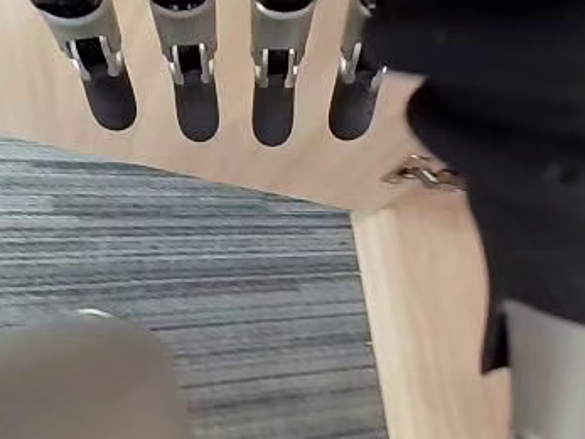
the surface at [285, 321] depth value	58.7 centimetres
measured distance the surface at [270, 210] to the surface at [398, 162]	18.7 centimetres
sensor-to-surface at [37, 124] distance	45.7 centimetres
